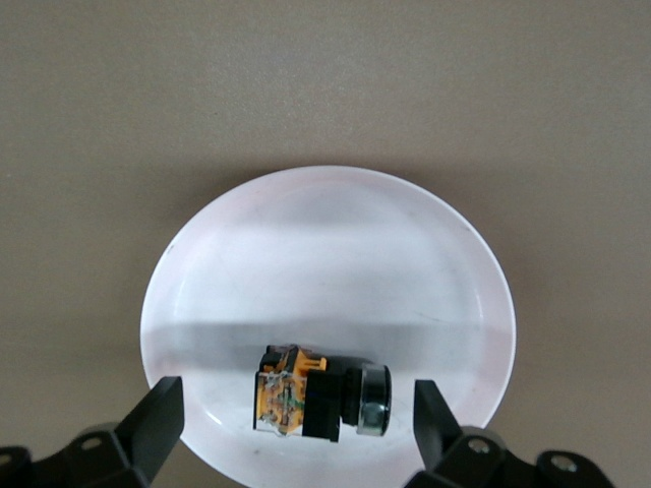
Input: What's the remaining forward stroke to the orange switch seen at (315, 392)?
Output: 23 millimeters
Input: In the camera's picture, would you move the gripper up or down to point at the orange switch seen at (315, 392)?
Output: down
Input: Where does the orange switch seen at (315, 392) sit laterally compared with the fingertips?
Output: 5 millimeters right
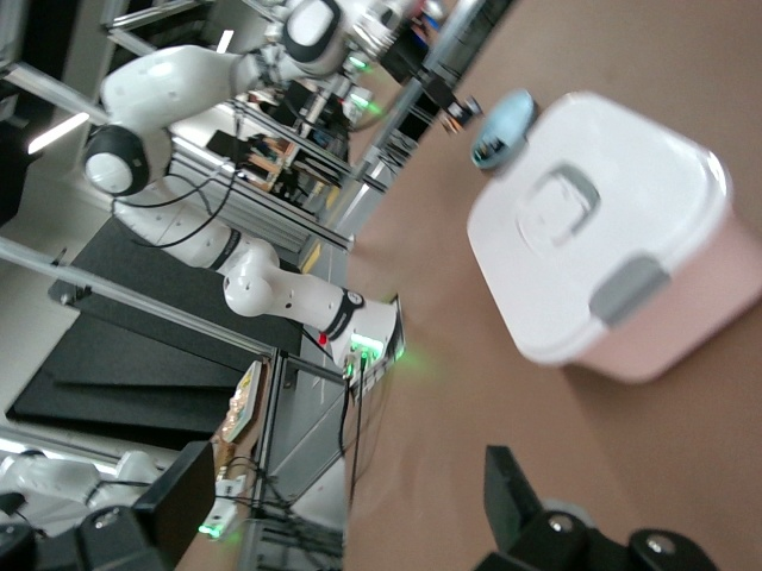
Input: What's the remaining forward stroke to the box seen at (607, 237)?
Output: 274 millimeters
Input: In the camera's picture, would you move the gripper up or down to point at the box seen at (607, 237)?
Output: up
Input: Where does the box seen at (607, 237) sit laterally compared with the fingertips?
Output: 223 millimeters right
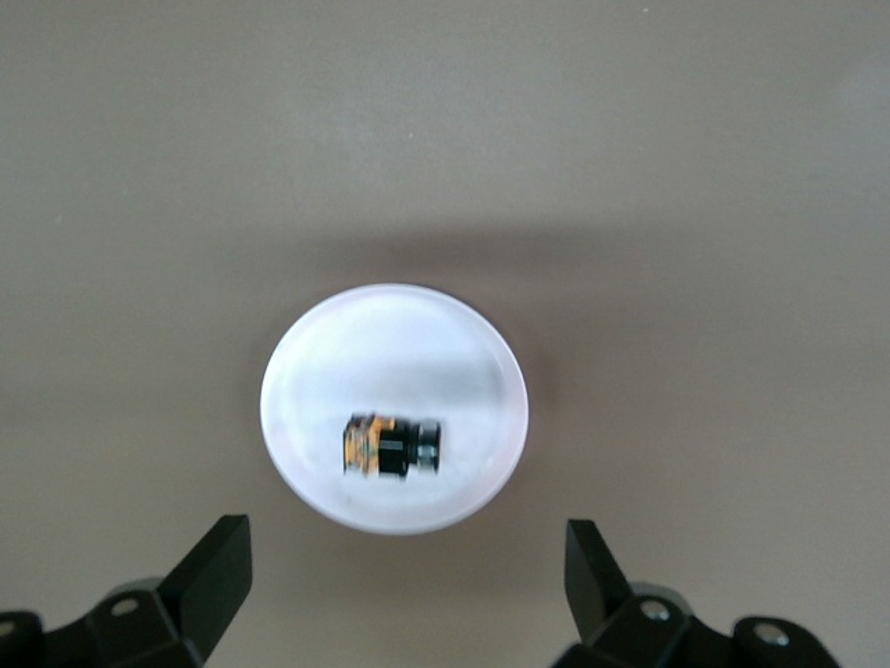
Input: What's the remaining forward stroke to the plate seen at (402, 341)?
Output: 216 millimeters
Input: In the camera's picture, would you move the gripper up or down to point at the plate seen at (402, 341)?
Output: up
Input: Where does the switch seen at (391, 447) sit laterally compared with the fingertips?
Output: 26 millimeters left
